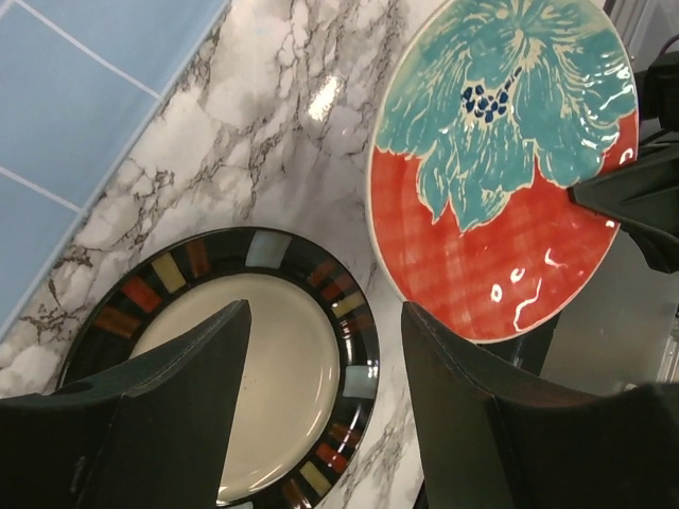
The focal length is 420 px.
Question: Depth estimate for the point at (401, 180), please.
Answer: 0.224 meters.

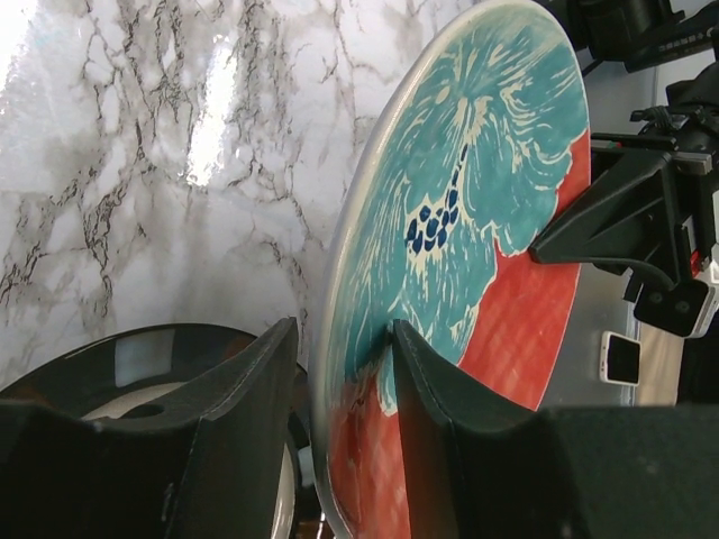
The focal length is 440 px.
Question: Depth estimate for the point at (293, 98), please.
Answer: 0.302 meters.

